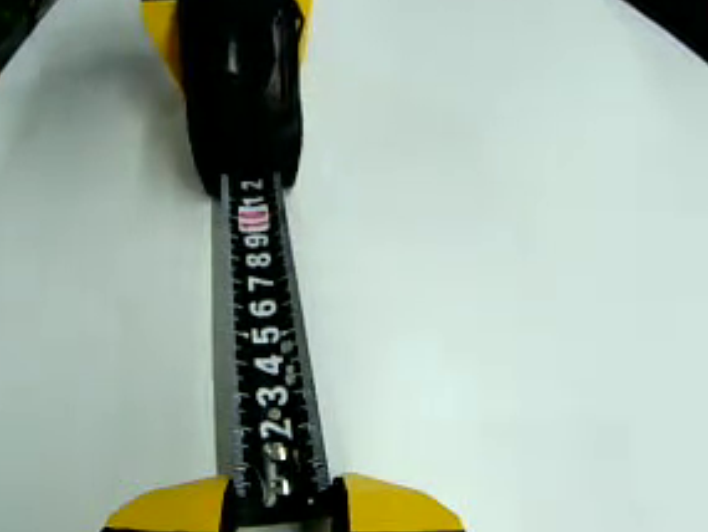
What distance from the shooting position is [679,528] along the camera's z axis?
12.5 cm

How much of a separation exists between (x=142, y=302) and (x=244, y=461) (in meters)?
0.07

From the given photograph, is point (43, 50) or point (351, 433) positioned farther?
point (43, 50)

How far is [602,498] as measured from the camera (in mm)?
132

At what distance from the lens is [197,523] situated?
0.267ft

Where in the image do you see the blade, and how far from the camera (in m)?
[264, 361], 0.144 m

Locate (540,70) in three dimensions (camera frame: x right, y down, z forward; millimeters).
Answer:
(121, -119, 302)

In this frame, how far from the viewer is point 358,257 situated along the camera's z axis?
0.19 meters

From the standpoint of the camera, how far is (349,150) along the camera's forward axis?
0.755ft

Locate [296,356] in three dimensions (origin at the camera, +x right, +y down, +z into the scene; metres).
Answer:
(-0.016, 0.026, 0.146)

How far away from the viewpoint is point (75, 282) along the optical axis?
16.8cm

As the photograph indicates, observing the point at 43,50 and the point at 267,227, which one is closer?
the point at 267,227

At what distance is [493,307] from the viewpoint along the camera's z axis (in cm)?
17.7

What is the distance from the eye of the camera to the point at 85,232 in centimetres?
18.5

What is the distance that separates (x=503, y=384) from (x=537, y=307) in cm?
3.5

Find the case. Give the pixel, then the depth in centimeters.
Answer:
(237, 80), 17.9 centimeters

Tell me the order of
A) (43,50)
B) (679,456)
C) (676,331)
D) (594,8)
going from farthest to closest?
(594,8) → (43,50) → (676,331) → (679,456)

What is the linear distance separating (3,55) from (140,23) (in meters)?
0.90

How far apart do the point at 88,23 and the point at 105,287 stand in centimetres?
28.1
